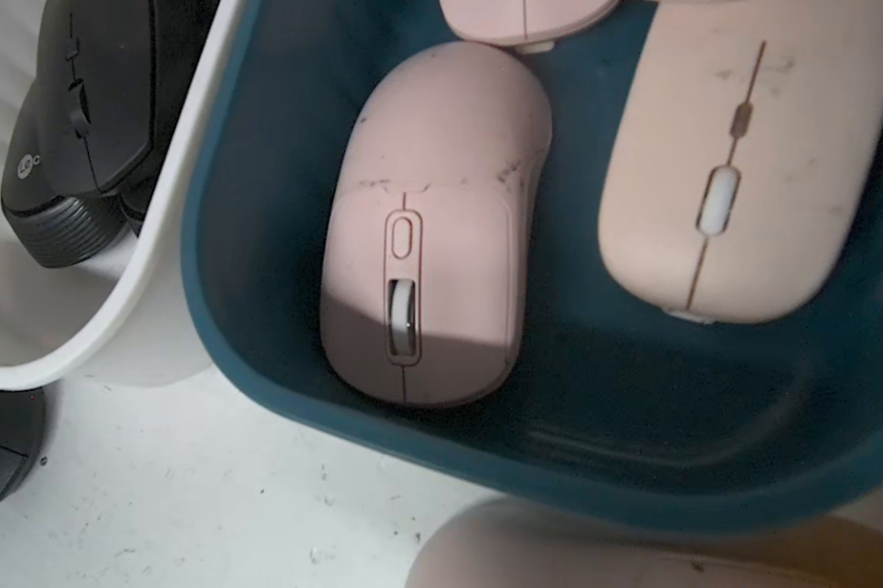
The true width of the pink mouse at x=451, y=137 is 2.1 inches.
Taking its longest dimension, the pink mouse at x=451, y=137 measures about 3.9 inches.
